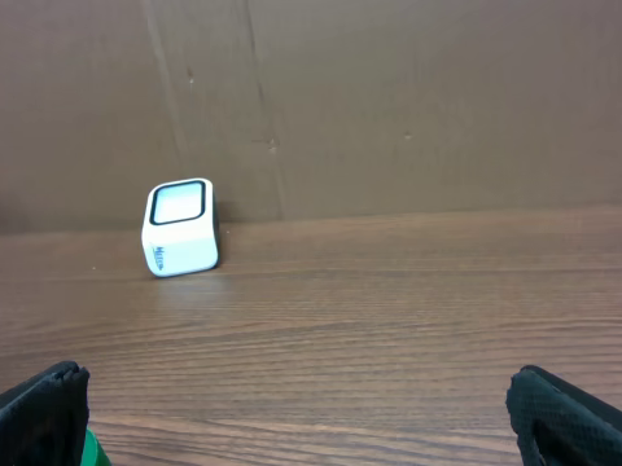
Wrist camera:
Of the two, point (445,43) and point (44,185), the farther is point (44,185).
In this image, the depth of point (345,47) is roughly 53.8 cm.
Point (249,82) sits 57.8 cm from the camera.
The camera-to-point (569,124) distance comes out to 53.2 cm.
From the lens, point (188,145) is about 63.5 cm away.
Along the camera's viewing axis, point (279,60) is 55.8 cm out.
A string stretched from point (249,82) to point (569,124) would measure 42.3 cm.
